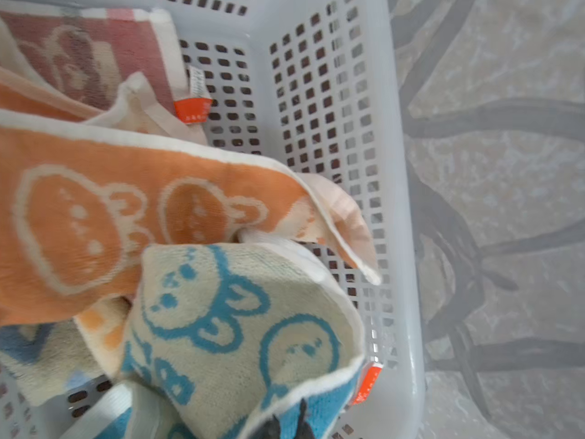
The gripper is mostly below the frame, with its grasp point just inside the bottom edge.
Before approaching the blue bunny towel located at column 243, row 331, how far must I move horizontally and vertically to be lined up? Answer in a sentence. Move the gripper 1.5 cm left and 0.4 cm up.
What is the current distance between the fingertips and the white plastic basket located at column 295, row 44? Tell me briefly. Something like 24.6 cm.
What's the camera depth reading for the blue bunny towel located at column 243, row 331? Tell me briefly. About 12.9 cm.
